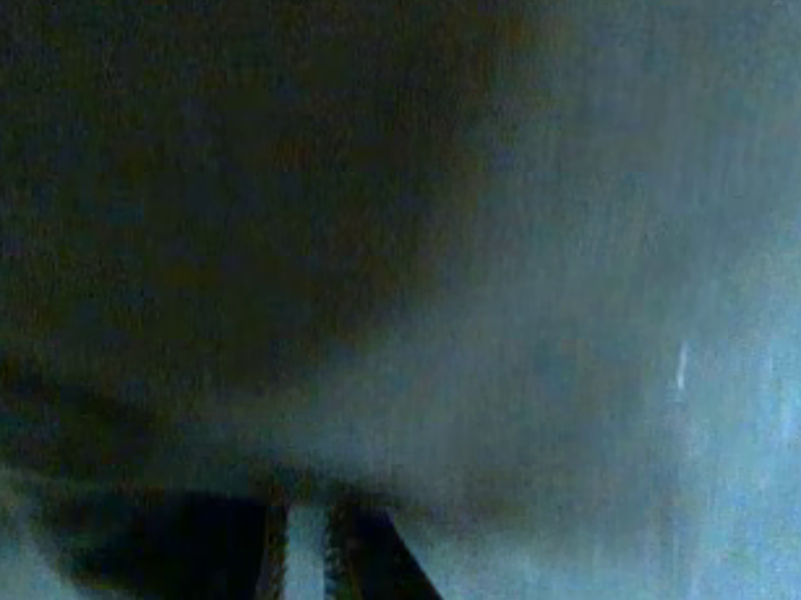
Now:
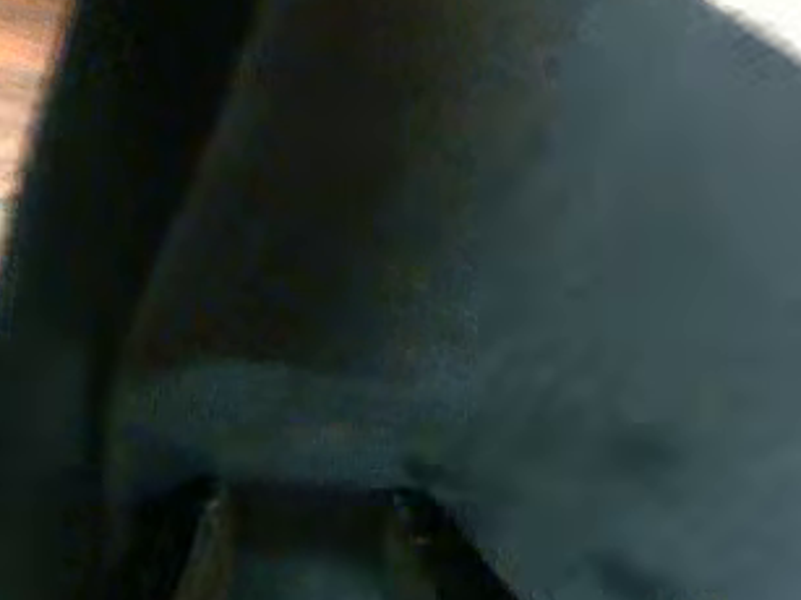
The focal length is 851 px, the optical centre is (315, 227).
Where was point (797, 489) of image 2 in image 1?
out of view
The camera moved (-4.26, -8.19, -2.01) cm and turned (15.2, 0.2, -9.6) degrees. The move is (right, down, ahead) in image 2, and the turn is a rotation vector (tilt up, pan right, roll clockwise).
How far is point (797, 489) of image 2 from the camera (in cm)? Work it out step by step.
Match in image 1: out of view, so can't triangulate
Estimated depth ~ 10.3 cm
